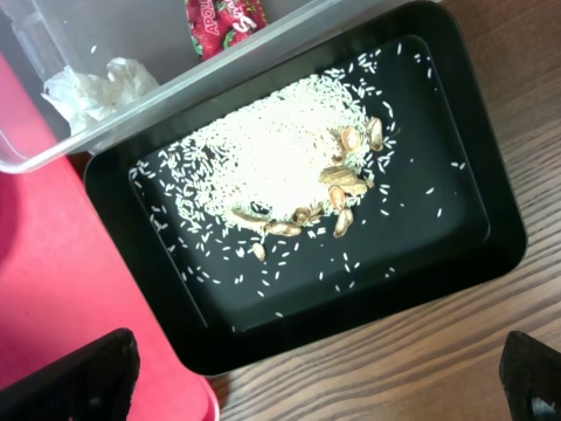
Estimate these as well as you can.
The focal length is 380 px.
Relative to my gripper, is the black tray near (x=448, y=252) on the left or the right?
Answer: Right
I need the approach-axis distance from the fingertips to the black tray.
Answer: 18.4 cm
